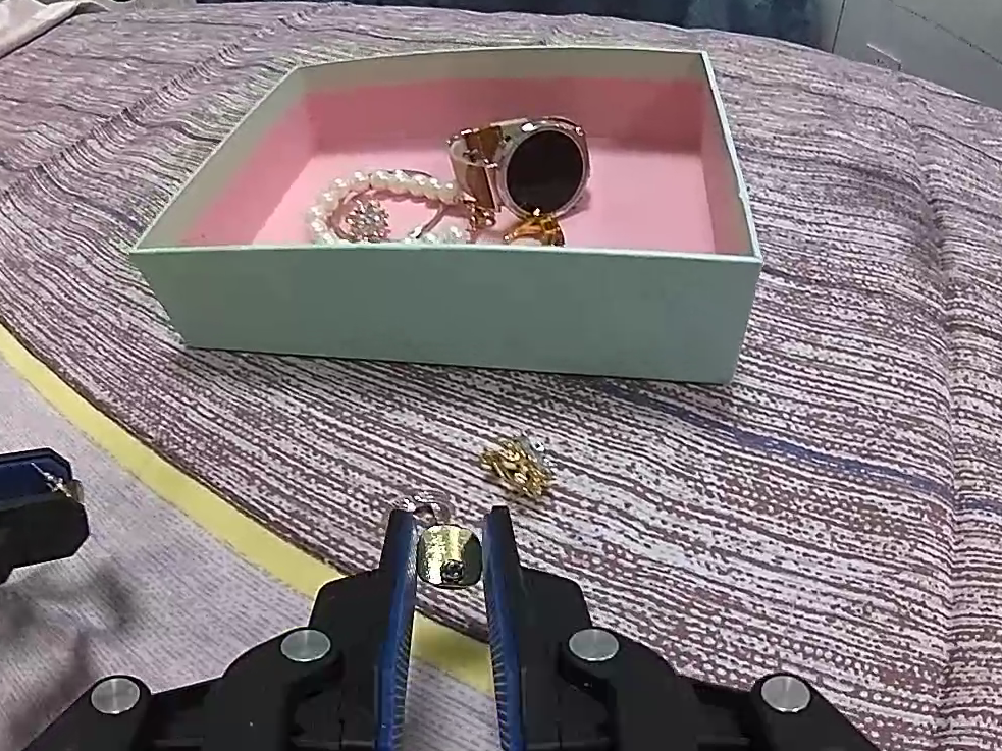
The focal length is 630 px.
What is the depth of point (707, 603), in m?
0.138
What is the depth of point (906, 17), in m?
0.844
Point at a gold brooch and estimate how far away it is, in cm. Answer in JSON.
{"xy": [513, 464], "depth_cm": 17.3}
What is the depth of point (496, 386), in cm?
19.5
